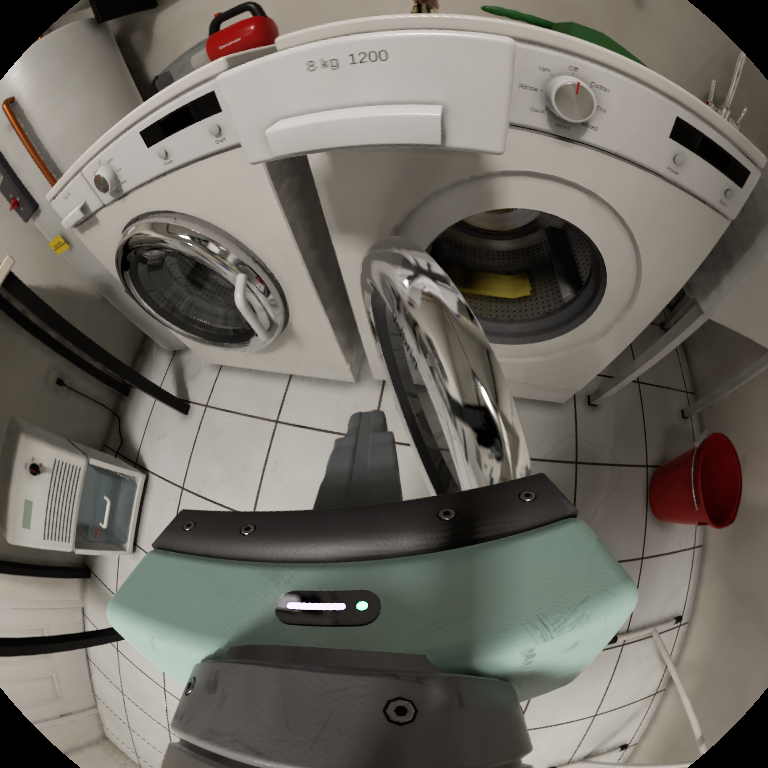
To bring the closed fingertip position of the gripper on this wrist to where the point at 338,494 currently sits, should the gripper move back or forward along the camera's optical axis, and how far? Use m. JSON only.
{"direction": "back", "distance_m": 0.088}

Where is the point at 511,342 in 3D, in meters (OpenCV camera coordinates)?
(0.279, -0.091, 0.600)

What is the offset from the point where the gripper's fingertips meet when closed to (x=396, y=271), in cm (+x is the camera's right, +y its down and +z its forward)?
(1.8, -11.4, 3.0)

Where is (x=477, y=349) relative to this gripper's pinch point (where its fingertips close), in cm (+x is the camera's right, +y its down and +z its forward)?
(6.5, -4.9, -1.4)

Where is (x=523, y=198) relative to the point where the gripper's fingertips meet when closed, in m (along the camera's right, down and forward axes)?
(0.186, -0.264, 0.110)

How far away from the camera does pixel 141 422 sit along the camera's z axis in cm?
93.2

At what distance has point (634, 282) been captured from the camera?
1.120ft

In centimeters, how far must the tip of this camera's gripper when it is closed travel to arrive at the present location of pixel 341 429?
68.4

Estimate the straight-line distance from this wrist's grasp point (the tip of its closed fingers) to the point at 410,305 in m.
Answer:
0.09

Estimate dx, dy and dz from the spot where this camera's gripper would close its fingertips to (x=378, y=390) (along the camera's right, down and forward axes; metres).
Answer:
(-0.008, -0.009, 0.706)

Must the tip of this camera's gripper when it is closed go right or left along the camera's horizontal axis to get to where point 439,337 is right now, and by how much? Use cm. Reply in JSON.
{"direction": "right", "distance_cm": 4.3}

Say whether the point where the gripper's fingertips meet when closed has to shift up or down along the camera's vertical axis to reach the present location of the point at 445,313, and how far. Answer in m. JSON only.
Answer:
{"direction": "up", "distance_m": 0.072}

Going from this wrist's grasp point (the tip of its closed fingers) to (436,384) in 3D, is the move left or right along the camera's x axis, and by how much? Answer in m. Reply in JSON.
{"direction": "right", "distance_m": 0.042}

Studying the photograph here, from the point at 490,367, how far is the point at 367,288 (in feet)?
0.78

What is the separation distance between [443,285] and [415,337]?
0.04m

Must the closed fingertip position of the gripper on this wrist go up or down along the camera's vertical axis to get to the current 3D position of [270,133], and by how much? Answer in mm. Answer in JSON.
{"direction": "up", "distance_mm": 203}

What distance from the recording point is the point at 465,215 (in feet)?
1.13

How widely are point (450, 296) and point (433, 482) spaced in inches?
15.06

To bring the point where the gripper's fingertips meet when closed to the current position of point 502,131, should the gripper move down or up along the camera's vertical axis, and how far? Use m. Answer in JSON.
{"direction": "up", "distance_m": 0.202}

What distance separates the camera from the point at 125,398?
3.260ft
